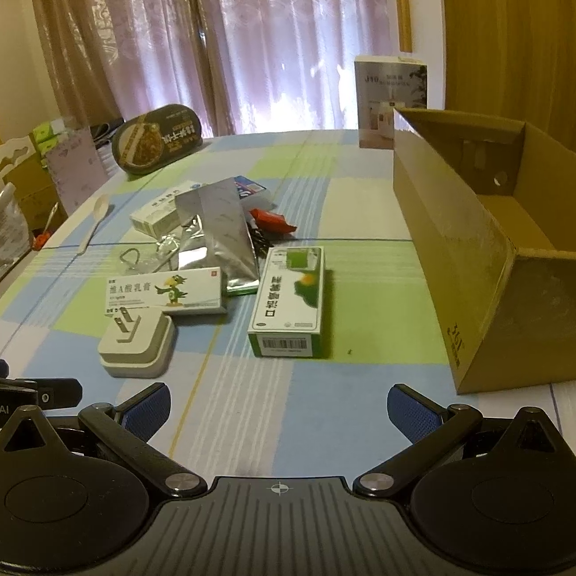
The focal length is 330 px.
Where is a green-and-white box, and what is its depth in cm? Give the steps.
Location: (286, 321)
Edge pixels: (256, 300), (322, 302)
Span in pixels = √((322 - 256)² + (302 - 300)²) = 66 px
Real span ≈ 5.5 cm
Distance from the camera = focal length · real span / span in pixels = 330 · 5.5 / 66 = 27.5 cm
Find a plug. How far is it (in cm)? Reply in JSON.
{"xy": [136, 344], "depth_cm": 26.2}
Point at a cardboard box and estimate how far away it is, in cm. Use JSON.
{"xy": [522, 235], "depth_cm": 34.9}
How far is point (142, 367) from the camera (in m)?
0.26
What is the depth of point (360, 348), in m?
0.27
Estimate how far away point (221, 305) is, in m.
0.30
